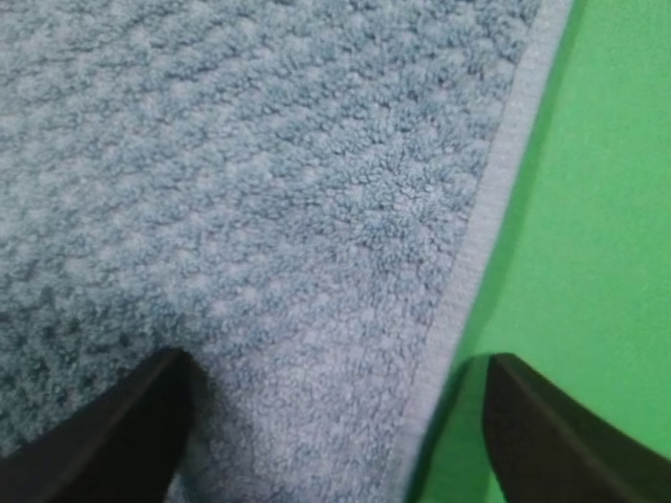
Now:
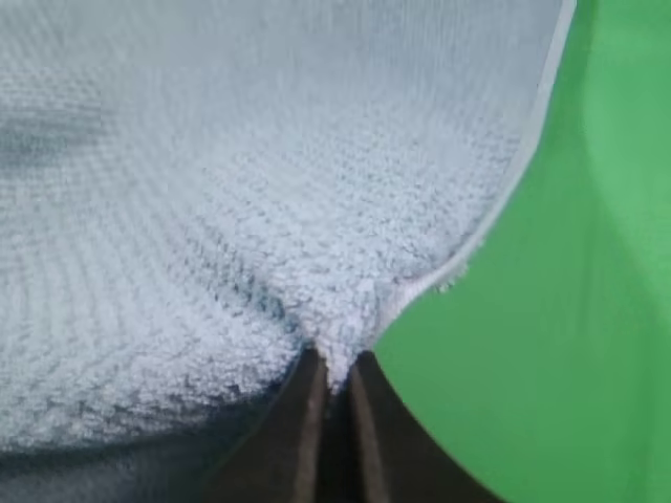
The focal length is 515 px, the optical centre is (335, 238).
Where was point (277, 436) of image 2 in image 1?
on the gripper
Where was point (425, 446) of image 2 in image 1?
on the gripper
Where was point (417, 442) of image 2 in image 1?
on the gripper
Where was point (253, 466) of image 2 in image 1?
on the gripper
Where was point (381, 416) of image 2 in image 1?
on the gripper
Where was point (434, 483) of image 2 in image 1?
on the gripper
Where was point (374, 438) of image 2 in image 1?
on the gripper
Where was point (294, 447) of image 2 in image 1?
on the gripper
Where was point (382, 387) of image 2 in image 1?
on the gripper
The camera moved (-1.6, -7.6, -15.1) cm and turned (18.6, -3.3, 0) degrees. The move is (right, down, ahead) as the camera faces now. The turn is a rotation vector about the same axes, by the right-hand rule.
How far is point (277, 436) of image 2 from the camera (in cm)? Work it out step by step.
Match in image 1: it moves with the camera, so can't triangulate
Depth by eye ≈ 8.1 cm
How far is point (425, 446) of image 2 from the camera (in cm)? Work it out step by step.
Match in image 1: it moves with the camera, so can't triangulate
Depth by eye ≈ 7.9 cm
